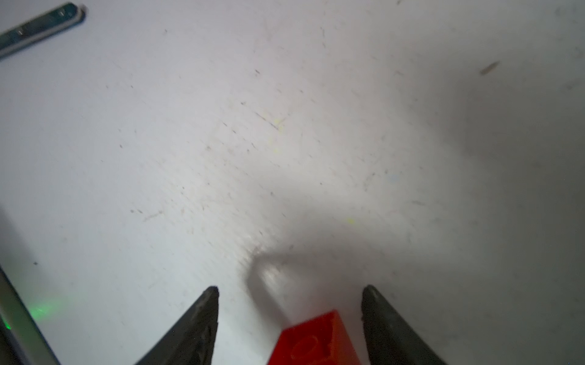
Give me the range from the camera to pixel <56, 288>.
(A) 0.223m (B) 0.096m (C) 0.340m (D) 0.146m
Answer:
D
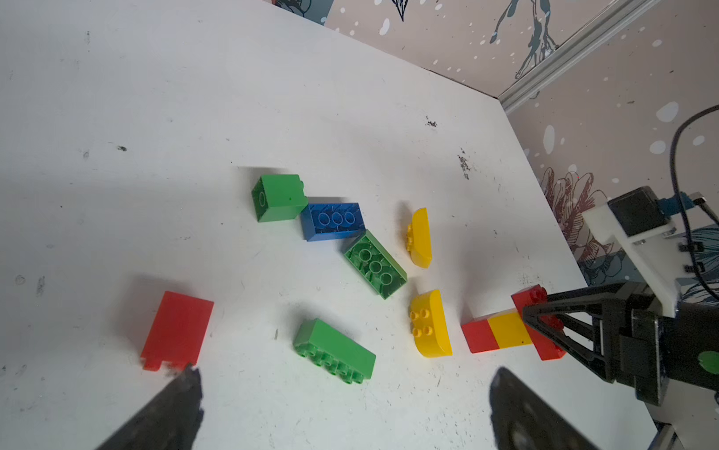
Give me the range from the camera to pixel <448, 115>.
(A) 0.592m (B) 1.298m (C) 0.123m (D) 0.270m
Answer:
A
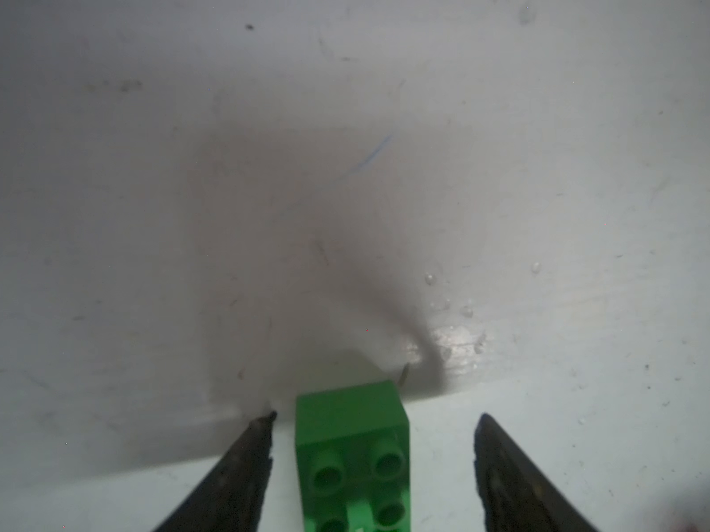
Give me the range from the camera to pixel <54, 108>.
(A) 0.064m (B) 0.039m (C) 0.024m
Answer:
A
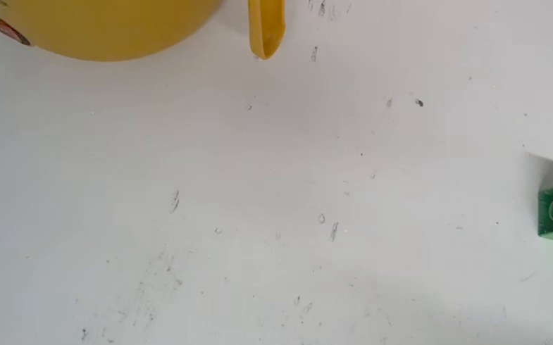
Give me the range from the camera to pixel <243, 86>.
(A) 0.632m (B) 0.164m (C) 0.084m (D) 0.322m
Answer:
D
